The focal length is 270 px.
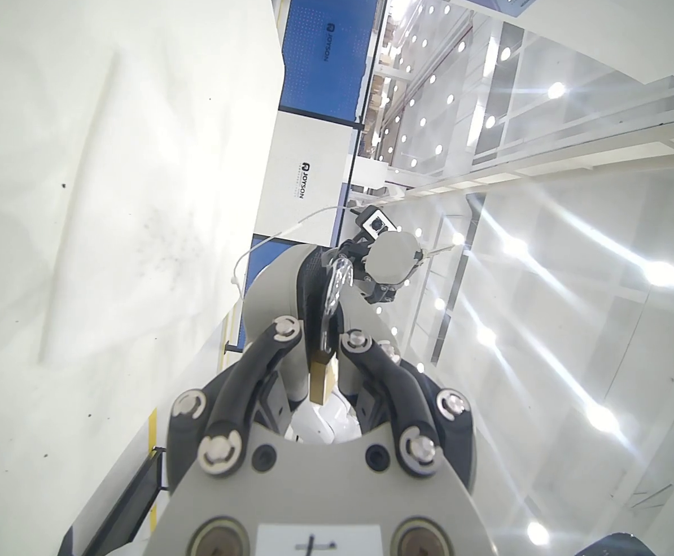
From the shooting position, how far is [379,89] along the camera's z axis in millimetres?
6523

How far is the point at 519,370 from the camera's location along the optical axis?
14.818 ft

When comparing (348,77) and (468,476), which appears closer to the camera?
(468,476)

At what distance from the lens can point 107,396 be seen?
22.0 cm

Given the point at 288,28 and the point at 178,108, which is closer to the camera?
the point at 178,108

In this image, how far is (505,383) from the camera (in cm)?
469.1

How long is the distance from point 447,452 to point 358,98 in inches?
123.40

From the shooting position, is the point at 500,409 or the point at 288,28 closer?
the point at 288,28

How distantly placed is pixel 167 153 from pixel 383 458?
271mm

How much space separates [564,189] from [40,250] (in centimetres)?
558.7

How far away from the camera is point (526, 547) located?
4117 mm

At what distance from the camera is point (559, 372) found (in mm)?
4042

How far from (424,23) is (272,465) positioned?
7.783 meters

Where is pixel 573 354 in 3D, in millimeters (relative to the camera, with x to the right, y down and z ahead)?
(3479, 1130, 3910)

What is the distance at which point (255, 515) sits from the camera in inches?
2.03

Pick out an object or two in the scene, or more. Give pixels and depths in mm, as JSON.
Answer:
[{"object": "key", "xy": [319, 380], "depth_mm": 121}]

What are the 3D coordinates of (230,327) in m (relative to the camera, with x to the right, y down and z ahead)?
(-1.271, 0.591, 3.162)

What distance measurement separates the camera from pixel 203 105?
266mm
